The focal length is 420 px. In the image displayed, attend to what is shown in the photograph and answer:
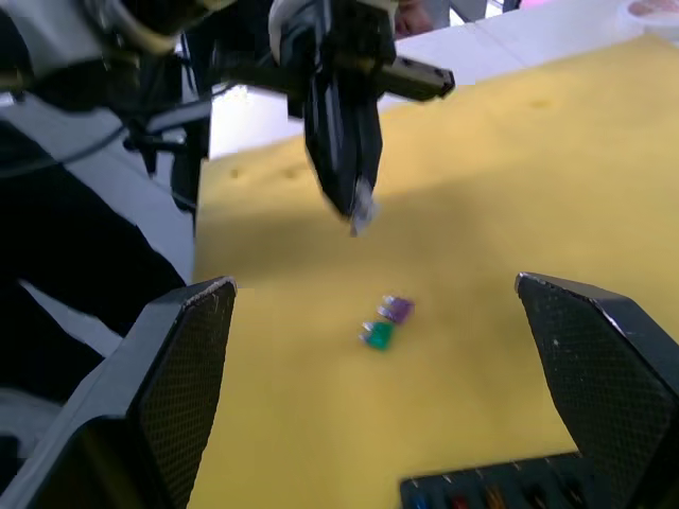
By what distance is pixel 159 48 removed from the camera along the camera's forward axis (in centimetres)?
27.2

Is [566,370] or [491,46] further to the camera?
[491,46]

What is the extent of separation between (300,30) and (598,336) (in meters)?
0.193

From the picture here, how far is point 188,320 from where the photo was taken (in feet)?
0.238

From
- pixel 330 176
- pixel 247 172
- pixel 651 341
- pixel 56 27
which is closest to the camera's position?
pixel 651 341

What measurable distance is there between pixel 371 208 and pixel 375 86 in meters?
0.078

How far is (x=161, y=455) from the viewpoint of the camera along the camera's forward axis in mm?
61

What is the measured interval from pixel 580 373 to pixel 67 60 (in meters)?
0.319

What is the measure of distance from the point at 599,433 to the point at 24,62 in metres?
0.342

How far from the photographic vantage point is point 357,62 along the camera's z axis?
20.4 centimetres

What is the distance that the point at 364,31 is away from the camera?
0.202m

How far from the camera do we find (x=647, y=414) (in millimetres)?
61

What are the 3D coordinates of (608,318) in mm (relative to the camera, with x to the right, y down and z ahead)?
(45, 11, 70)

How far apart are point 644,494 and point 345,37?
19.8cm

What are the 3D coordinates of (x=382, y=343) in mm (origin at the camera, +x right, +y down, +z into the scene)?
(24, 55, 257)

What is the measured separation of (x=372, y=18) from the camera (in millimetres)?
206

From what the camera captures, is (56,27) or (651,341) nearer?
(651,341)

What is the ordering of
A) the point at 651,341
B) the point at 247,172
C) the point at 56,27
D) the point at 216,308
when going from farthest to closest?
the point at 247,172
the point at 56,27
the point at 216,308
the point at 651,341

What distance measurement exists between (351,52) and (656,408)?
0.618 ft

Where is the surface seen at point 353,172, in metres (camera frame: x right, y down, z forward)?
(0.004, -0.036, 0.183)

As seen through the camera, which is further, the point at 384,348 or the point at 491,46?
the point at 491,46

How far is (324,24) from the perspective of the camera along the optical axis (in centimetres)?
19.4

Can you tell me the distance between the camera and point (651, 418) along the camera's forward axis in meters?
0.060
